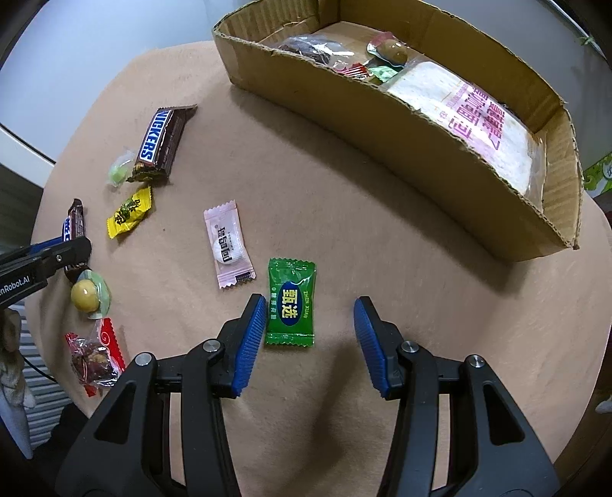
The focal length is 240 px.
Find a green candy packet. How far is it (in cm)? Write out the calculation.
Position in the image: (292, 278)
Edge pixels: (289, 344), (293, 259)
Apparent size = √((293 - 289)² + (344 - 259)²) = 85 px
Real size ≈ 4.6 cm
Distance from the camera = focal length · real size / apparent size = 240 · 4.6 / 85 = 13.0 cm
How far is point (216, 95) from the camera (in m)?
0.161
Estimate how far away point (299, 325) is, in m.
0.117
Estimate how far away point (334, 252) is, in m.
0.128
